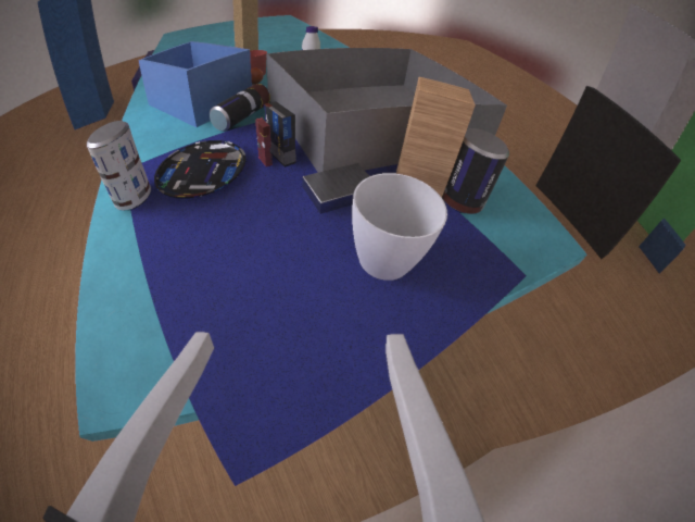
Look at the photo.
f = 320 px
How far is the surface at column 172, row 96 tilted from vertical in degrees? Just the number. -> 0
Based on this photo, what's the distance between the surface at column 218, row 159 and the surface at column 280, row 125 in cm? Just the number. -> 13
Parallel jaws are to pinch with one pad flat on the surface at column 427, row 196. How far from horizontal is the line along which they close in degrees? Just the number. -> 4
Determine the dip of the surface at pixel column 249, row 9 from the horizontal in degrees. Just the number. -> 90
